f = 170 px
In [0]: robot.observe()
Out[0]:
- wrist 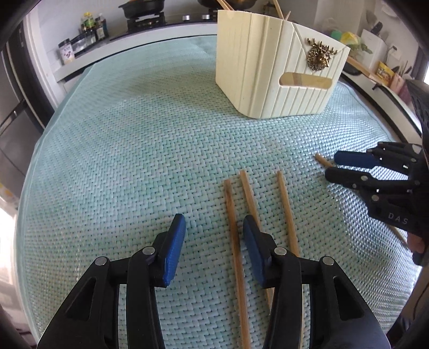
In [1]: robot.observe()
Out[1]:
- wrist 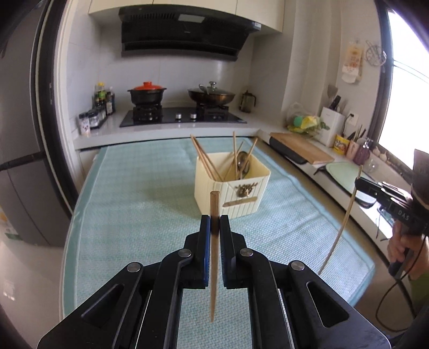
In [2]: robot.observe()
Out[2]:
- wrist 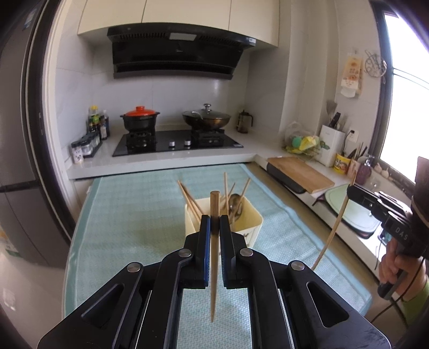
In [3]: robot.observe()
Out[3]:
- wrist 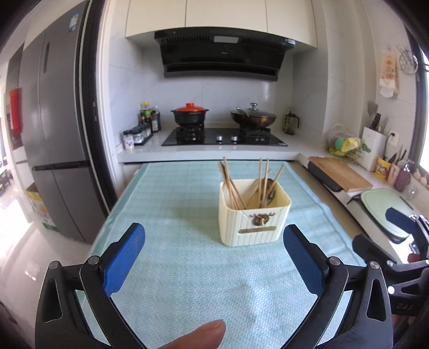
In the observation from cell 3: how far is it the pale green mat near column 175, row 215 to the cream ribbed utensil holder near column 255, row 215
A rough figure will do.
A string stretched from the pale green mat near column 175, row 215 to the cream ribbed utensil holder near column 255, row 215 would measure 265 millimeters.
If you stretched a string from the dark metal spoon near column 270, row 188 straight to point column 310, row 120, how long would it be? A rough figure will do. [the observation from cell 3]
Measured in 3D, the distance from the dark metal spoon near column 270, row 188 to point column 310, row 120 is 903 millimeters.
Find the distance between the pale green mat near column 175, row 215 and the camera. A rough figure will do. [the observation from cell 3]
From where the picture was taken, the pale green mat near column 175, row 215 is about 499 millimeters away.
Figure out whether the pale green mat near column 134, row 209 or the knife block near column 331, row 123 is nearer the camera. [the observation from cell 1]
Comparing the knife block near column 331, row 123 with the pale green mat near column 134, row 209, the nearer to the camera is the pale green mat.
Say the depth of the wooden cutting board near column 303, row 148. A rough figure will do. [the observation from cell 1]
The wooden cutting board near column 303, row 148 appears at a camera distance of 713 millimeters.
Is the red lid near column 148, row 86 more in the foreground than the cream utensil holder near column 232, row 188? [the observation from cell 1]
no
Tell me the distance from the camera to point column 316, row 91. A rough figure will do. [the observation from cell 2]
Point column 316, row 91 lies at roughly 832 millimeters from the camera.
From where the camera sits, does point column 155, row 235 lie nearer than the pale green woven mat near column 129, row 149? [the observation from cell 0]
yes
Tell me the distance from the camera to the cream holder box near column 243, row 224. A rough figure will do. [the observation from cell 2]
The estimated depth of the cream holder box near column 243, row 224 from the camera is 426 millimeters.
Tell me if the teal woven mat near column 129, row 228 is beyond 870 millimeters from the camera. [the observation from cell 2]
no
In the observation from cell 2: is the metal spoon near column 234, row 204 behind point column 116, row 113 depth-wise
no
